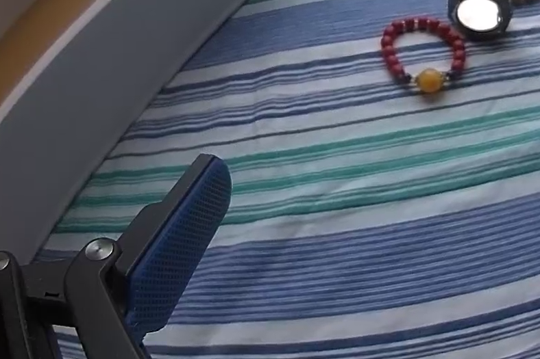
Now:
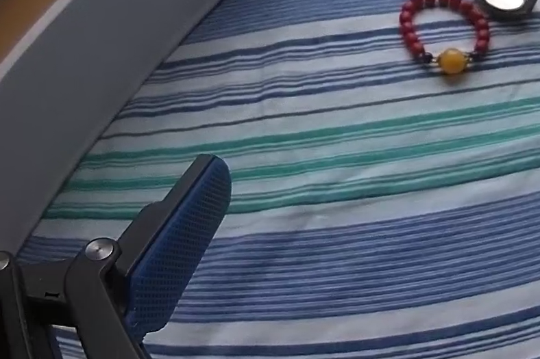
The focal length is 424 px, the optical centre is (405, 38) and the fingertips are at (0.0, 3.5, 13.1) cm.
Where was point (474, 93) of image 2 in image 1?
[451, 110]
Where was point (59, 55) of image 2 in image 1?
[69, 81]
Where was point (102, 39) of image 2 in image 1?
[107, 66]
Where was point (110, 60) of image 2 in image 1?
[115, 86]
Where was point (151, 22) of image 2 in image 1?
[152, 51]
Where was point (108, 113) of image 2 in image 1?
[114, 135]
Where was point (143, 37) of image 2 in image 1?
[145, 65]
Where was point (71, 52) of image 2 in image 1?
[79, 78]
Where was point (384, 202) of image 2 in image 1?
[368, 211]
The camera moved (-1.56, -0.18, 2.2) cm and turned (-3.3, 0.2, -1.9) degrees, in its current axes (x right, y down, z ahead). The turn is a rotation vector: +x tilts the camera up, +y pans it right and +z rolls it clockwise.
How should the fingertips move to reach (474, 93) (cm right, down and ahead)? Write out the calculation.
In image 1: (451, 110)
Lens distortion: small
Corrected for the turn = (451, 110) rotated by (3.3, -0.2, 1.9) degrees = (447, 87)
Parallax in x = 447 - 474 = -27 px
Pixels from centre = 447 - 405 = 42 px
Depth = (focal length * move right - pixels from centre * move ahead) / parallax = (424 * (-1.56) - 42 * 2.2) / (-27) = (-661.44 - 92.4) / (-27) = -753.84 / (-27) = 27.9 cm
Right of the camera = (x - centre x) * depth / focal length = (474 - 405) * 27.9 / 424 = 4.5 cm
Down from the camera = (y - centre y) * depth / focal length = (93 - 38) * 27.9 / 424 = 3.6 cm
Offset = (right, down, depth) - fingertips = (4.5, 3.6, 27.9) - (0.0, 3.5, 13.1) = (4.5, 0.1, 14.8) cm
Between the fingers? no
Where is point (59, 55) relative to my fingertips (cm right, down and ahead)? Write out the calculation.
In image 1: (69, 81)
Lens distortion: too large to triangulate
Depth ~ 19.7 cm
Right of the camera ~ -21.3 cm
Down from the camera ~ 1.0 cm
Offset = (right, down, depth) - fingertips = (-21.3, 1.0, 19.7) - (0.0, 3.5, 13.1) = (-21.3, -2.5, 6.6) cm
Between the fingers? no
